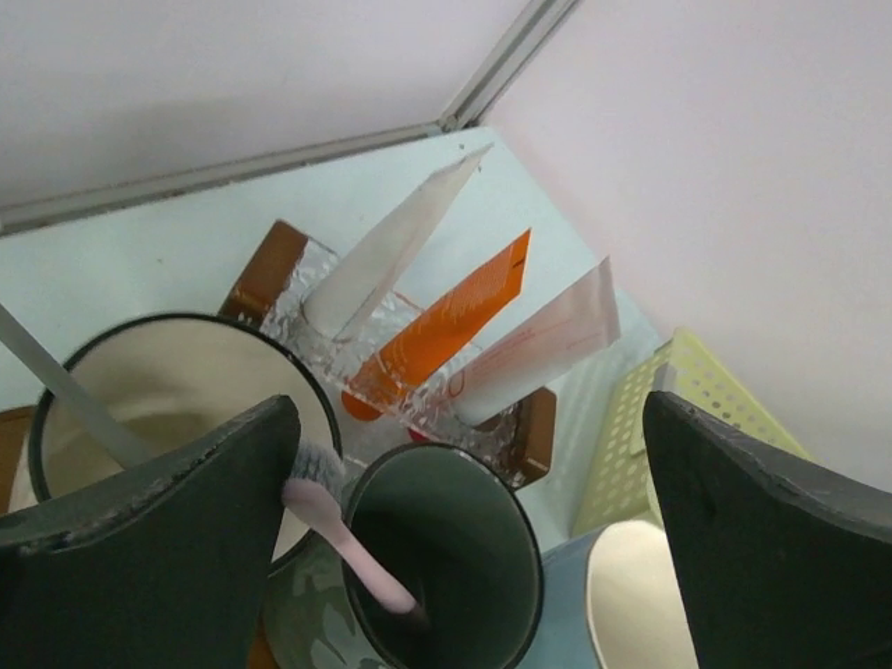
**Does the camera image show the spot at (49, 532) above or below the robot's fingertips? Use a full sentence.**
In the camera image, the spot at (49, 532) is below the robot's fingertips.

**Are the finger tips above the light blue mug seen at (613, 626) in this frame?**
Yes.

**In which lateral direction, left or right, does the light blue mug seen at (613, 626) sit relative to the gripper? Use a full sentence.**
From the hand's current position, the light blue mug seen at (613, 626) is to the right.

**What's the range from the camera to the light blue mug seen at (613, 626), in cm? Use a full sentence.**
The scene depth at the light blue mug seen at (613, 626) is 26.0 cm.

